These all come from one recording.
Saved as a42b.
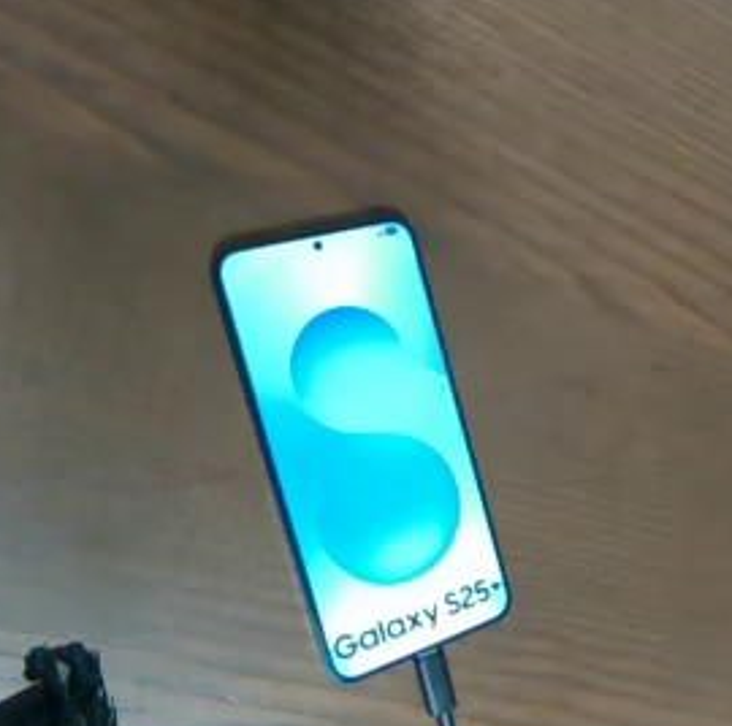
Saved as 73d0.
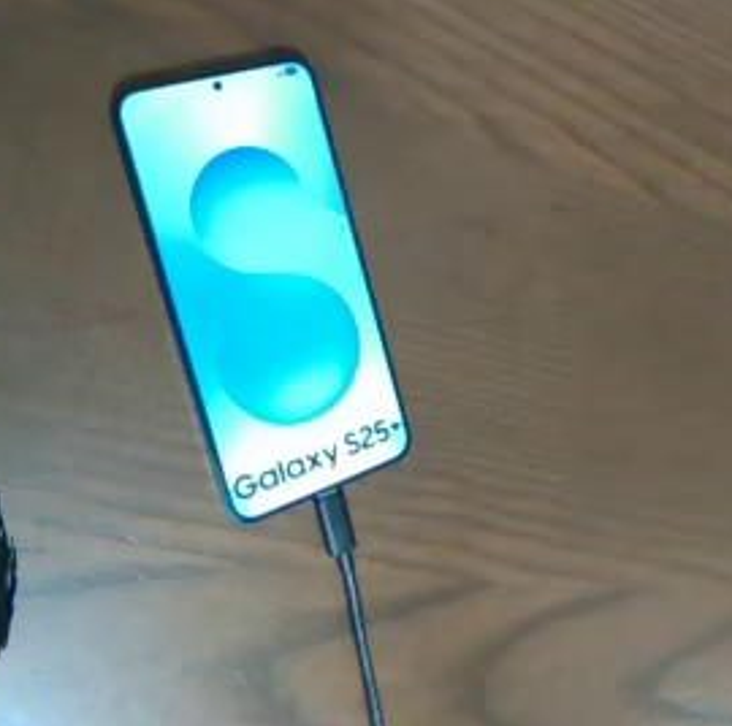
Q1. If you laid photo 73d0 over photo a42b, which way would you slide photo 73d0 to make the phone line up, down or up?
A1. down

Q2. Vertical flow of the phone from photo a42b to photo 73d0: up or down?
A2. up

